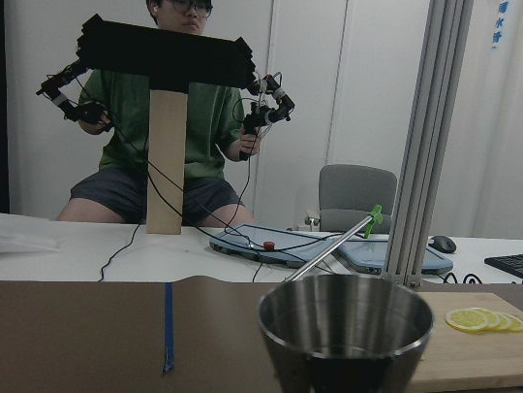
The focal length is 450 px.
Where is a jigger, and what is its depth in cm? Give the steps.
Pixel: (332, 385)
Endpoints: (274, 367), (415, 367)
Span in the image = 415 - 274 = 141 px
True span ≈ 5.3 cm
Depth = focal length * true span / span in the image = 450 * 5.3 / 141 = 16.9 cm
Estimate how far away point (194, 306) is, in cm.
63.6
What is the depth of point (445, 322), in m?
0.645
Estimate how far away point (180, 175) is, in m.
1.248
